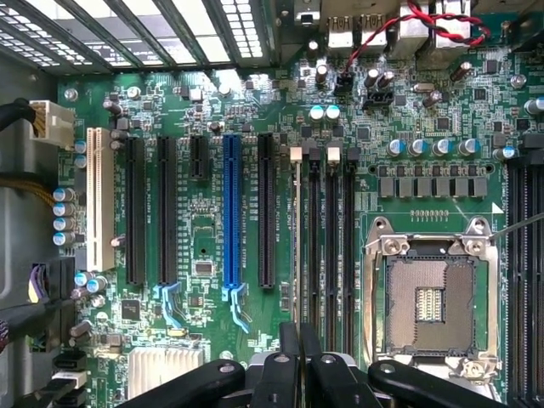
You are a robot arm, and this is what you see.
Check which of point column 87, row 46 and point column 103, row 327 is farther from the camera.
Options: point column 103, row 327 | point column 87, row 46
point column 103, row 327
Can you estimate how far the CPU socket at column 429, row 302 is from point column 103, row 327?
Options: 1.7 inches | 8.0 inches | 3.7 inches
8.0 inches
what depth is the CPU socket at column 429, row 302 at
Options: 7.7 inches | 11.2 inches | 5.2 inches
7.7 inches
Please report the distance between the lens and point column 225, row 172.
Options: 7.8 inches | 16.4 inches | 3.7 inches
7.8 inches
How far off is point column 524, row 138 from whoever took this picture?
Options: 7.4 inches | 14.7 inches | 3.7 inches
7.4 inches
